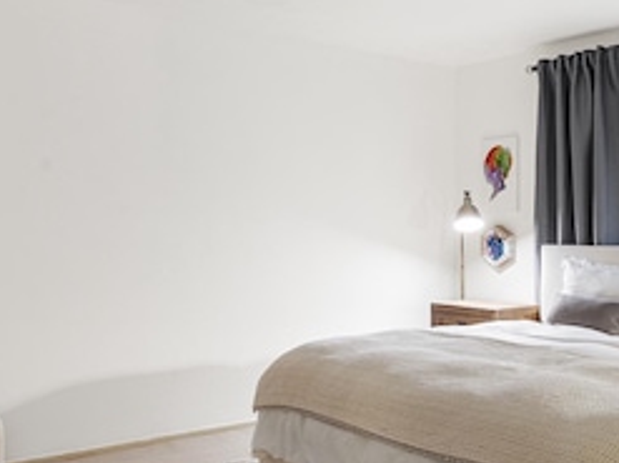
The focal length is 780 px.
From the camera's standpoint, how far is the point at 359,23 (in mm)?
4608

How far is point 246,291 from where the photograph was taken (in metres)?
4.76

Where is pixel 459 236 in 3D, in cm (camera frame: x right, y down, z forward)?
(111, 4, 568)

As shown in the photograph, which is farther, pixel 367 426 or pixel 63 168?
pixel 63 168

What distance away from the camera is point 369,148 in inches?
208

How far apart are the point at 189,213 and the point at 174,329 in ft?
2.16

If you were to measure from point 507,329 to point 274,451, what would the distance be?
1372mm

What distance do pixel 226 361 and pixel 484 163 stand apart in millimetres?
2278

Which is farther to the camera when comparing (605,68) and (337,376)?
(605,68)

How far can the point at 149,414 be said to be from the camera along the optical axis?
440 centimetres

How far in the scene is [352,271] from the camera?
17.1 feet

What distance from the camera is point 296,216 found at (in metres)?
4.97

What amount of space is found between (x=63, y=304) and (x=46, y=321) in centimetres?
12

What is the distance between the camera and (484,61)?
18.0 ft

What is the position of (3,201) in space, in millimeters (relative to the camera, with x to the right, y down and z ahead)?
(-1481, -142, 4013)

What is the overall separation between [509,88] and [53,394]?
3.45 m

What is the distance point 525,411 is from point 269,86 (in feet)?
10.0

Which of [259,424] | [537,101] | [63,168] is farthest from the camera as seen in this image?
[537,101]

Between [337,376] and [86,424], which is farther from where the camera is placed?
[86,424]

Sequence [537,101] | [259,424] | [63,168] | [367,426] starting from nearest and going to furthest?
[367,426] → [259,424] → [63,168] → [537,101]

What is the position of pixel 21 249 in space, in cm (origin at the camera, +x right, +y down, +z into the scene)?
(-142, 9, 405)

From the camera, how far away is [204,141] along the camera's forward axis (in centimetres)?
461

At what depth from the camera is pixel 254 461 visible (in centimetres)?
394
